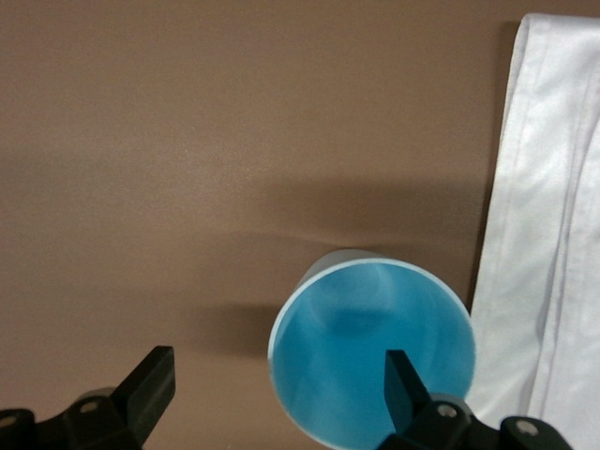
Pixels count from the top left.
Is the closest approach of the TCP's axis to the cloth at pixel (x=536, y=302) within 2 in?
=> no
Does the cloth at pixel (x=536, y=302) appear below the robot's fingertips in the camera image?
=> no
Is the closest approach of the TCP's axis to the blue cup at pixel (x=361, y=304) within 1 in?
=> no
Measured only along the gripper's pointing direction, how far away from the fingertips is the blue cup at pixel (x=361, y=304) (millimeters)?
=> 49 mm
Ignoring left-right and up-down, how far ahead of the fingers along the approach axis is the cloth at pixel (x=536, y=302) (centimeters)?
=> 4.7 cm
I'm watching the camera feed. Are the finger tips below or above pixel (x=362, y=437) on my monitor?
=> above
